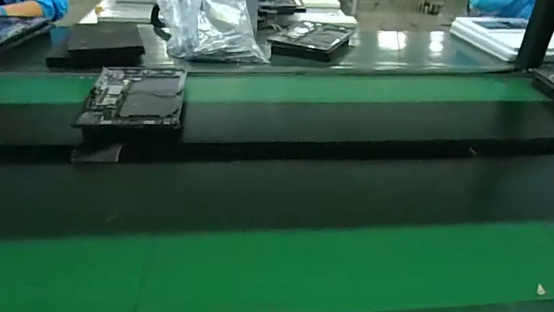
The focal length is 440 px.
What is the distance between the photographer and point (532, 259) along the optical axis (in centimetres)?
102.0

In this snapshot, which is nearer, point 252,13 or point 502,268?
point 502,268

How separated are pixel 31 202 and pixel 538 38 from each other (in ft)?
3.523

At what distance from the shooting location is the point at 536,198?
40.25 inches

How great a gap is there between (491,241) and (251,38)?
77.7 cm

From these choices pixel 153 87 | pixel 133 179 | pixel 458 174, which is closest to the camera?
pixel 133 179

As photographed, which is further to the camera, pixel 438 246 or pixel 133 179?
pixel 438 246

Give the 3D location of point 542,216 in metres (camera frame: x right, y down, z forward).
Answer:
(0.621, 0.142, 1.026)

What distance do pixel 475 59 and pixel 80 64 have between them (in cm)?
102.6

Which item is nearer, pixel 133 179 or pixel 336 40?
pixel 133 179

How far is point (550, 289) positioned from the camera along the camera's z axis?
0.983m

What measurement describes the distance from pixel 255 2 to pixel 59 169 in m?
0.827

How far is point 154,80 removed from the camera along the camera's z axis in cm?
86.5

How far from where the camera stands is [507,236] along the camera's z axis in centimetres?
106.3

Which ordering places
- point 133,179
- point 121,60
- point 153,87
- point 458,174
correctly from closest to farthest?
point 133,179 < point 153,87 < point 121,60 < point 458,174

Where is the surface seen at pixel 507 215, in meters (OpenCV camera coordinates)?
(0.563, 0.145, 1.073)

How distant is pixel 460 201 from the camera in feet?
3.650

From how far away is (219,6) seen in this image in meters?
1.080

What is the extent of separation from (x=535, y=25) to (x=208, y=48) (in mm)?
748

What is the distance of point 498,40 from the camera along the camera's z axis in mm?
1163

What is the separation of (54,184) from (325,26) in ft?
2.918

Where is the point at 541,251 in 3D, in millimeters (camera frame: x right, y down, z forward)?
(609, 220, 1012)

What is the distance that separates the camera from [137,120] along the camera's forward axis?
0.712 metres
